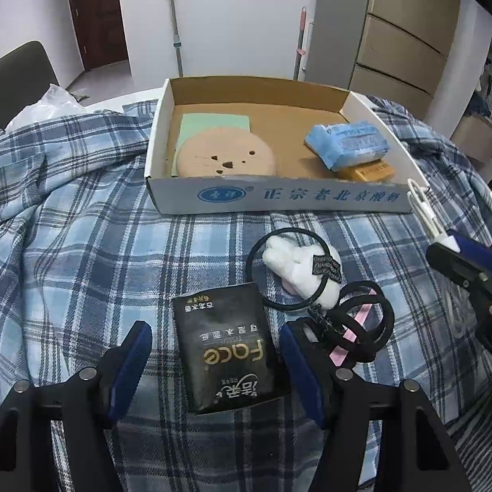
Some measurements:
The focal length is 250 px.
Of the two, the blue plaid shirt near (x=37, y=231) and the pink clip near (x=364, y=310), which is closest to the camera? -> The pink clip.
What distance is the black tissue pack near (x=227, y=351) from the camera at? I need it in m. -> 0.113 metres.
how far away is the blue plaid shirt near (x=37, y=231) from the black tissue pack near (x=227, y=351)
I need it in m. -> 0.183 metres.
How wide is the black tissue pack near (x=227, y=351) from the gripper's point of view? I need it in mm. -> 46 millimetres.
